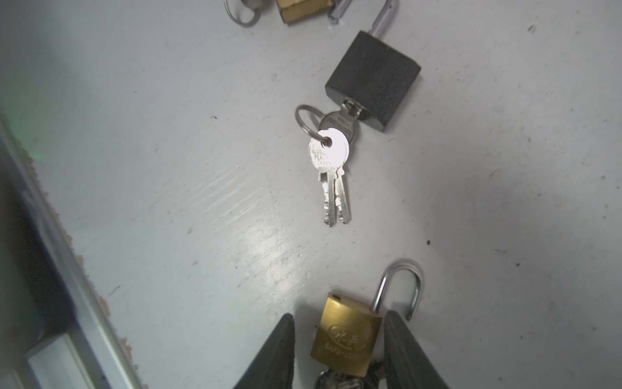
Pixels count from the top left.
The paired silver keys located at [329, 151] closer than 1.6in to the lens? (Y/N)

N

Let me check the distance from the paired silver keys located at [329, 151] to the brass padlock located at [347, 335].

approx. 2.9in

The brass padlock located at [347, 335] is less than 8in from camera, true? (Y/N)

Y

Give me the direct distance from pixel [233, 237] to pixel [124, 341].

approx. 2.8in

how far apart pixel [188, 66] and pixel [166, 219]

approx. 2.9in

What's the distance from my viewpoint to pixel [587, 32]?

approx. 4.0in

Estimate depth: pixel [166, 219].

approx. 4.2in

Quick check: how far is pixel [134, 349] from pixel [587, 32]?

approx. 10.1in

